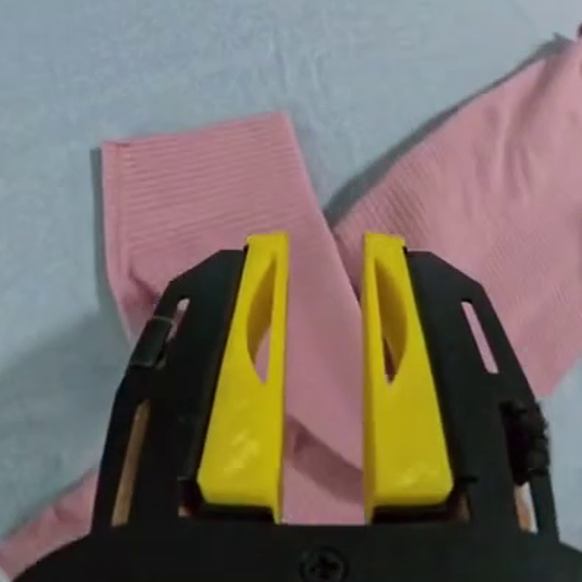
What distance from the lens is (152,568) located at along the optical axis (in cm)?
5.0

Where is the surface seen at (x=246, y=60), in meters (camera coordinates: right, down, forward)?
(-0.036, -0.172, 0.280)

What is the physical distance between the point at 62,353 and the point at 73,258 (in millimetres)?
59

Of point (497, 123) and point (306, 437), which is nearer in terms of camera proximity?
point (306, 437)

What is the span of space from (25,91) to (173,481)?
30.8 cm

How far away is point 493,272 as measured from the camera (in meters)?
0.28

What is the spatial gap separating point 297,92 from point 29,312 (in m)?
0.24

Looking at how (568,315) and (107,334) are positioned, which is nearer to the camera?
(107,334)

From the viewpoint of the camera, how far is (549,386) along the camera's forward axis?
284 millimetres

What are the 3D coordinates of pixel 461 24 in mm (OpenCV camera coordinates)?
(166, -260, 328)

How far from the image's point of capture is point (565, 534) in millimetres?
273

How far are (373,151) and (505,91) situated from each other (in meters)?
0.15

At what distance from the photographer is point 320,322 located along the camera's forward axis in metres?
0.25

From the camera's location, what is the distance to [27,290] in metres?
0.23

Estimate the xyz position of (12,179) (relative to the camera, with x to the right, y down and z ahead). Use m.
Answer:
(-0.190, -0.070, 0.238)

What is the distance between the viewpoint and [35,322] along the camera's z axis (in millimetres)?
230

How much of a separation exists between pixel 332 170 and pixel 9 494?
306mm

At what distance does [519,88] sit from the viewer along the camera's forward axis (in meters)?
0.31

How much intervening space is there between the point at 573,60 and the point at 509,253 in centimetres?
24.6

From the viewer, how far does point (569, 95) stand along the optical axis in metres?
0.32

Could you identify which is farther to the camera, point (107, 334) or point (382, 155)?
point (382, 155)
